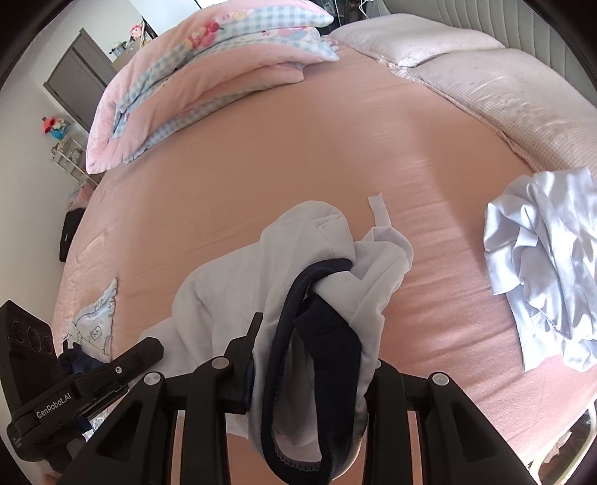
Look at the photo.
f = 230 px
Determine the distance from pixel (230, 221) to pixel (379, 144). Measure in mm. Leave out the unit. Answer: 236
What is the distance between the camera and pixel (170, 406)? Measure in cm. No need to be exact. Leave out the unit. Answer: 6
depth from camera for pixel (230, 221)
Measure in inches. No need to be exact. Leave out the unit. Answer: 12
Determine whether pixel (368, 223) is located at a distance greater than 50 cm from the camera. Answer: no
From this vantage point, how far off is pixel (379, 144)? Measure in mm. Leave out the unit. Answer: 280
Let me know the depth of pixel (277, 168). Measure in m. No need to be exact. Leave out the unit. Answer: 0.33
